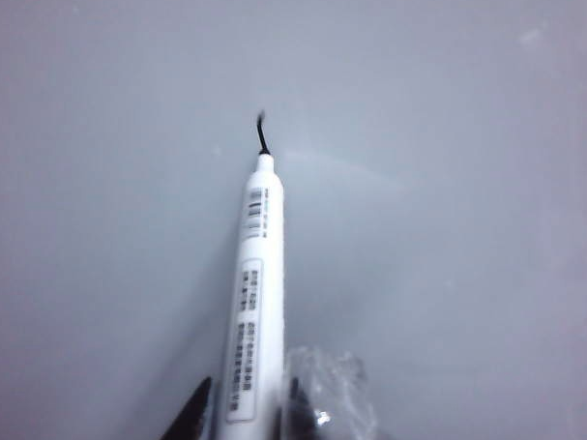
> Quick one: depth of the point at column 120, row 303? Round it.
roughly 18 cm
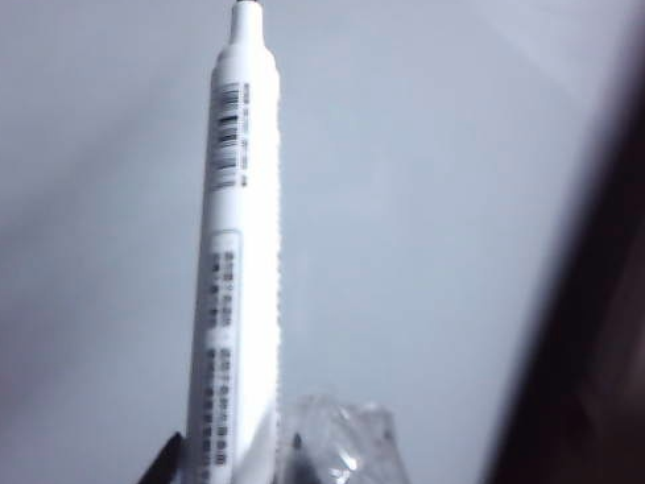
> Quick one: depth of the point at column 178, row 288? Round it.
roughly 37 cm
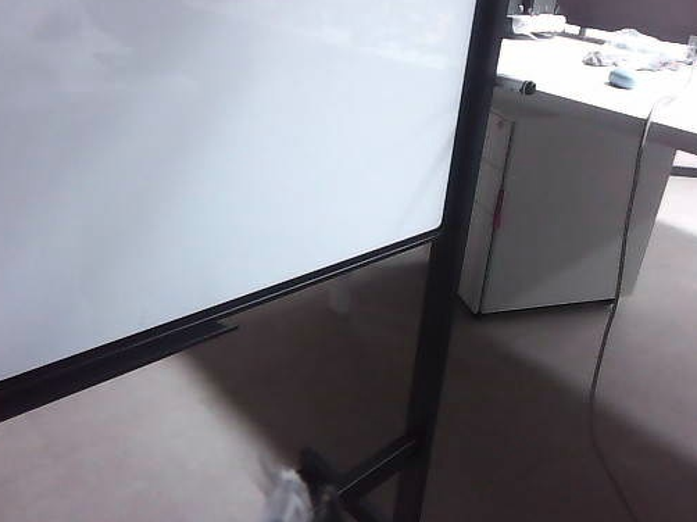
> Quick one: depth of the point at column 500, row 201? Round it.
roughly 183 cm
